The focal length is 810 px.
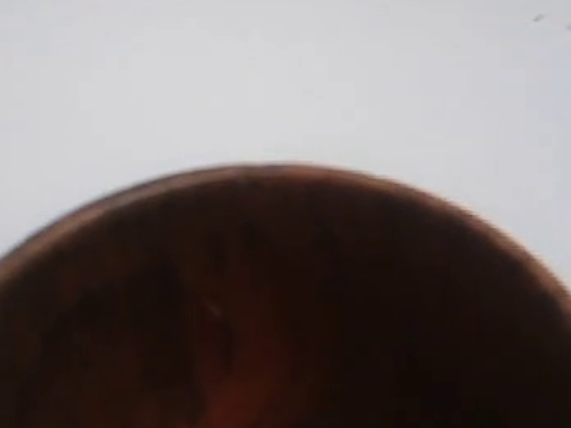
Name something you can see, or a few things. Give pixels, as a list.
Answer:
- cup (256, 409)

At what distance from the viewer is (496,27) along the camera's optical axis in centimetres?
28.9

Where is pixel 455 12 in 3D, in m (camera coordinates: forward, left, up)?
(0.297, -0.063, 0.075)

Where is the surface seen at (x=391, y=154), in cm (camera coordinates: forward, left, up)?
(23.2, -3.0, 1.7)

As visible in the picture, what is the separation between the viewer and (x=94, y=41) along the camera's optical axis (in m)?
0.276

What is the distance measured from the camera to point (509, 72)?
26.7cm

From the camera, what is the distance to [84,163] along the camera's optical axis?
22.6 cm

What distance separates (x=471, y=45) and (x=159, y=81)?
10.8 centimetres

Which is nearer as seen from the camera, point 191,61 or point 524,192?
point 524,192

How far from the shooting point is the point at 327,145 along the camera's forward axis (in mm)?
234

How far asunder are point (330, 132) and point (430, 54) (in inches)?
2.31

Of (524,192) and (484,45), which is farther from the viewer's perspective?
(484,45)

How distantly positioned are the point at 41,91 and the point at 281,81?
75 mm

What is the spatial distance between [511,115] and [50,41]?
0.154 m

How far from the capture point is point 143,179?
22.1 cm

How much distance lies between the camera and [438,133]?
9.45 inches

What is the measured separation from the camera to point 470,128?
24.2 centimetres
